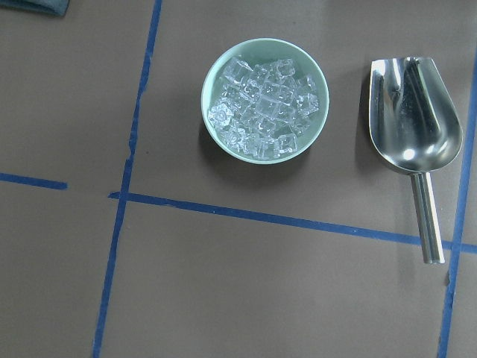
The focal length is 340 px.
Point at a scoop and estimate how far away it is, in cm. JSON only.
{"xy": [414, 127], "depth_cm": 38.7}
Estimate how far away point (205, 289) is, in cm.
41.2
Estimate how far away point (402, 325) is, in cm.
40.1
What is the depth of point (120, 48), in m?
0.433
